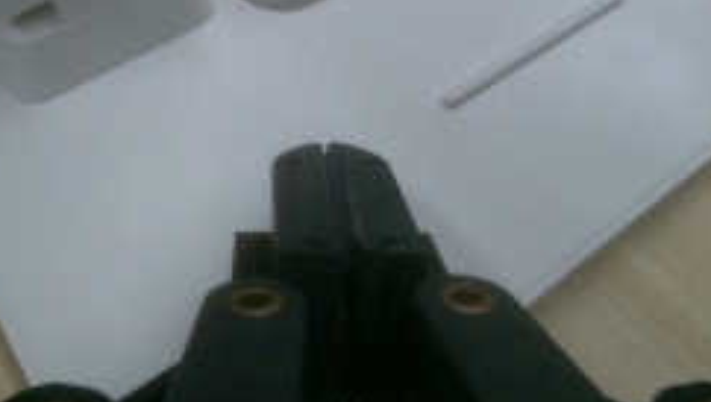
1. which of the spot at x=207, y=359 and the spot at x=597, y=165 does the camera see from farther away
spot at x=597, y=165
2. Quick one: depth of the spot at x=80, y=174? I need it in millimeters. Roughly is fine. Number only.
114
3. I need to know which of the spot at x=371, y=268 and the spot at x=615, y=198 is farther from the camera.
spot at x=615, y=198
4. Estimate how far from the lens the spot at x=124, y=101 is. I need it in millimeters. Roughly is fine. Number only.
121
5. Give the depth of the spot at x=113, y=271 relative to the camera. I need it in millimeters. Roughly is fine. Number only.
107
